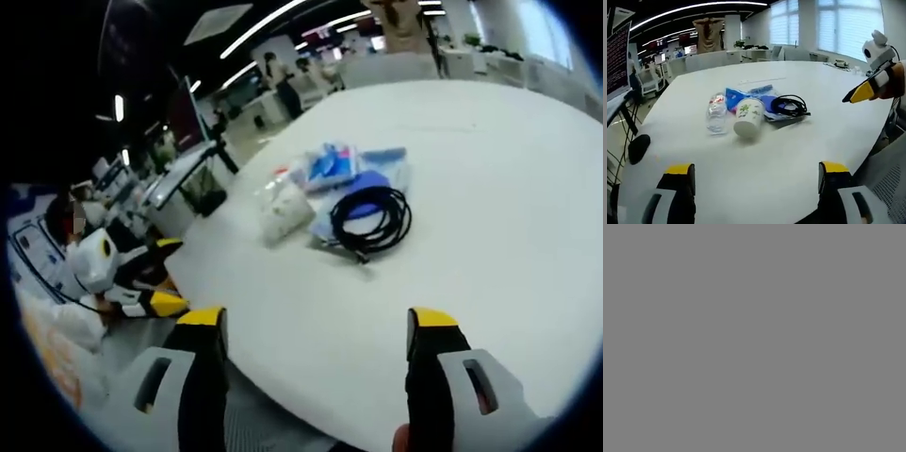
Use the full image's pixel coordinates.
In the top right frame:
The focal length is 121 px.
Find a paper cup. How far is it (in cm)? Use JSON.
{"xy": [747, 118], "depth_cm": 25.1}
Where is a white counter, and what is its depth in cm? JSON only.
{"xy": [759, 164], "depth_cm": 21.3}
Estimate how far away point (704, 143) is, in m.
0.259
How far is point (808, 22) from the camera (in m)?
2.309
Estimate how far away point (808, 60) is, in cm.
164.3
